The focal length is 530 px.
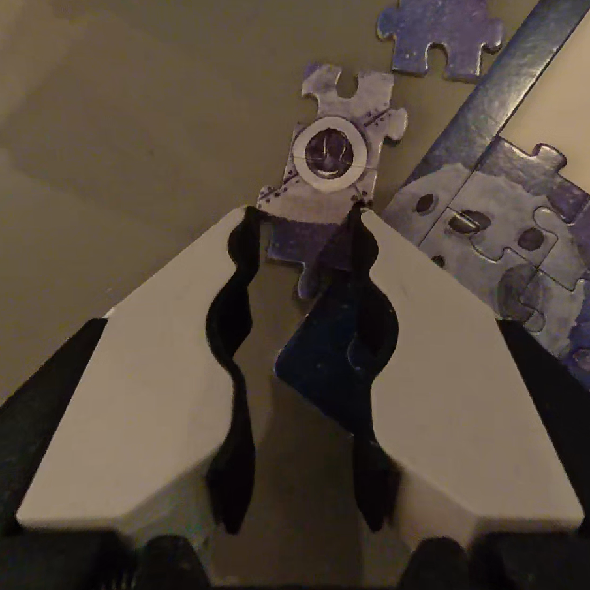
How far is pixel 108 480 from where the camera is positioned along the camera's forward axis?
70 mm

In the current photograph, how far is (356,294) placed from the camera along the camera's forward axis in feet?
0.494

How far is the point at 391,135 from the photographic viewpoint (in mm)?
155

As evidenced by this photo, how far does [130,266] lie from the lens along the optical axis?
155mm

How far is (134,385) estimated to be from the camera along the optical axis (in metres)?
0.084

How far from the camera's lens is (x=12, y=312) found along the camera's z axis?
0.511ft

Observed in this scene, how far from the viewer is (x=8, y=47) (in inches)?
6.45

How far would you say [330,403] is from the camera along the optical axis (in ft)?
0.488

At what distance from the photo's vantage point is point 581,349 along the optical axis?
0.147m
